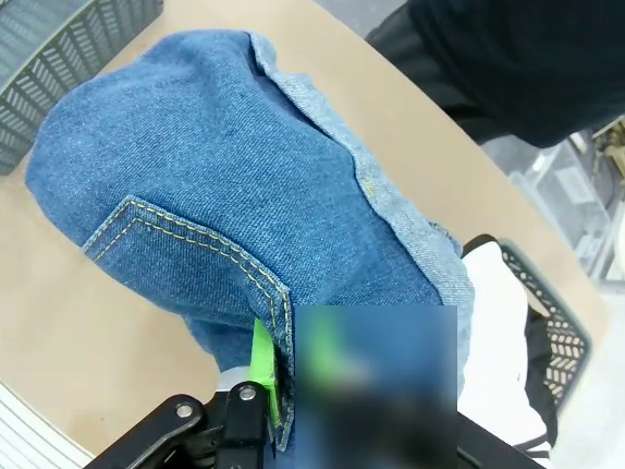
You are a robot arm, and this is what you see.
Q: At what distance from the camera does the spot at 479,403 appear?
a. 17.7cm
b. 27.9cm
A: b
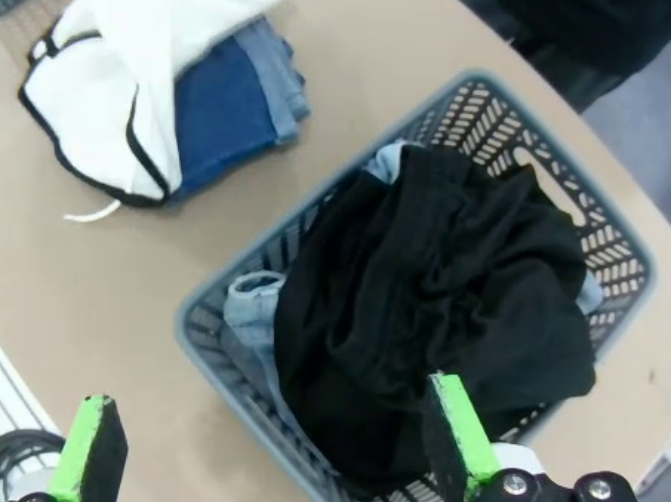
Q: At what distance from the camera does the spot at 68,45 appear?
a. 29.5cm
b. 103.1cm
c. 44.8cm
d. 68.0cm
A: c
